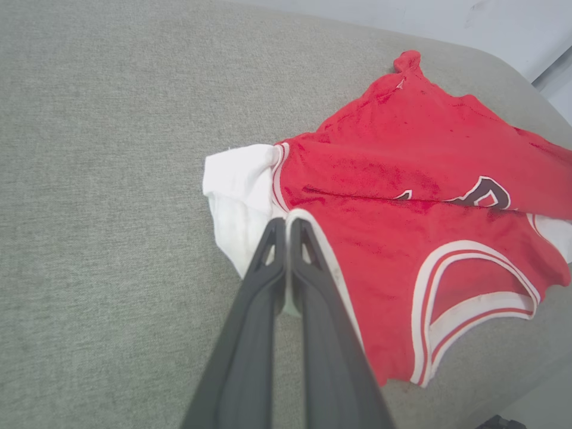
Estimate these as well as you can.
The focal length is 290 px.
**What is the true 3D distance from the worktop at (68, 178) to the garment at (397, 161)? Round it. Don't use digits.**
Twenty-three centimetres.

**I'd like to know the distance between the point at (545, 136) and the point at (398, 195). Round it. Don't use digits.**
Thirty-four centimetres.

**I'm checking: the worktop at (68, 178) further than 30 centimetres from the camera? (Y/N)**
N.

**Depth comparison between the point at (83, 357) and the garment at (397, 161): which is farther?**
The garment at (397, 161).

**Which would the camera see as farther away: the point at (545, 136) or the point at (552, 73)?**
The point at (552, 73).

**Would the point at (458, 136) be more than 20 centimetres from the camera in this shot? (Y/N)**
Y.

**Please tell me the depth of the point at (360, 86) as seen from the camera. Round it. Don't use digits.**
Thirty-two centimetres.

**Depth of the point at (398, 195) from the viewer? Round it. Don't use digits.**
Twenty-four centimetres.

